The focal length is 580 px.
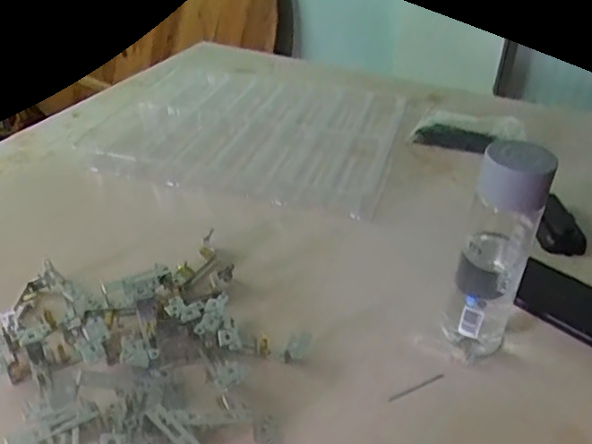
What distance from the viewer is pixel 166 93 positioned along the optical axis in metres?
1.000

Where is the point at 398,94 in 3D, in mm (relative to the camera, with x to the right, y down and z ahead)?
(175, -218, 1000)

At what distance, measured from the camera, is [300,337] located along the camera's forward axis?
54.3 cm

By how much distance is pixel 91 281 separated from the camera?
626mm

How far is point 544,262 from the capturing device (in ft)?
2.233

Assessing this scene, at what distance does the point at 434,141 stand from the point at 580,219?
244 mm

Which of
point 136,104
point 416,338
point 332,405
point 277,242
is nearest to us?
point 332,405

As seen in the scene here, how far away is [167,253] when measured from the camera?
0.664 metres

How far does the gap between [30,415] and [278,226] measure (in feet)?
1.118

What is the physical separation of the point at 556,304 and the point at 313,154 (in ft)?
1.253

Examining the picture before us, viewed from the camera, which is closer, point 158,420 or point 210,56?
point 158,420

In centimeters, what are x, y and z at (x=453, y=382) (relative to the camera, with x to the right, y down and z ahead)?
(14.3, 14.6, 53.0)

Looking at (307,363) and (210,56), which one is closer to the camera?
(307,363)

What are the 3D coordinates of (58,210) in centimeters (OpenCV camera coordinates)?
(-29.9, -1.4, 73.5)

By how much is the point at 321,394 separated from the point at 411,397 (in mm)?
79

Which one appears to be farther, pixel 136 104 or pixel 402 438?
pixel 136 104

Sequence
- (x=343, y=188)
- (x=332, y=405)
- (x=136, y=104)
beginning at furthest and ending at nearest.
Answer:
(x=136, y=104)
(x=343, y=188)
(x=332, y=405)

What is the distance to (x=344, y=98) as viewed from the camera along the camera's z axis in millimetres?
981

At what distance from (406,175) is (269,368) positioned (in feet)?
1.228

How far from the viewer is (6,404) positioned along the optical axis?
0.494 metres

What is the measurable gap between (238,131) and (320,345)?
0.443 m

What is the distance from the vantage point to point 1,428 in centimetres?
47.5

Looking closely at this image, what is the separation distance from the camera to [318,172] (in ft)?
2.631
